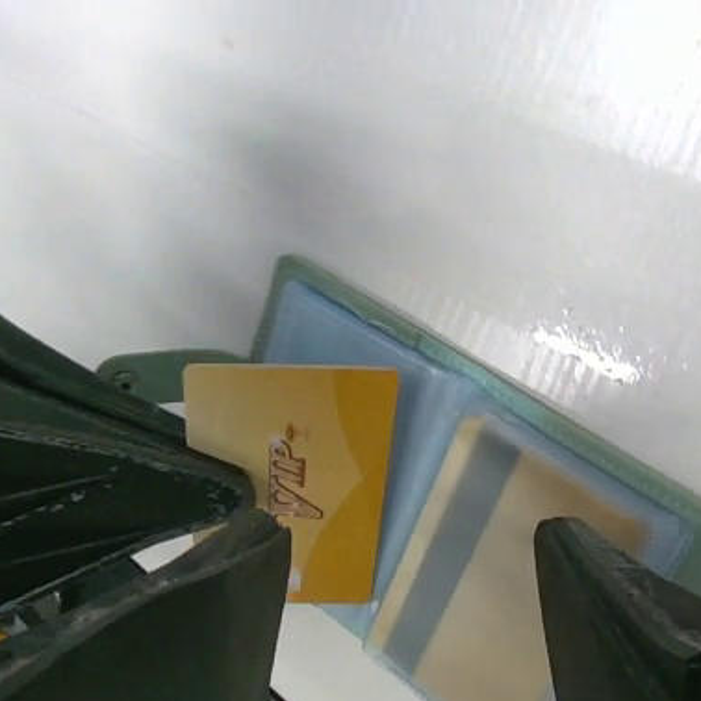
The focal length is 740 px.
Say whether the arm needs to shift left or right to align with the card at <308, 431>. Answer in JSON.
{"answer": "left"}
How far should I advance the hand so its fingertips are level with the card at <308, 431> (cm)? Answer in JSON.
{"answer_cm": 4.1}
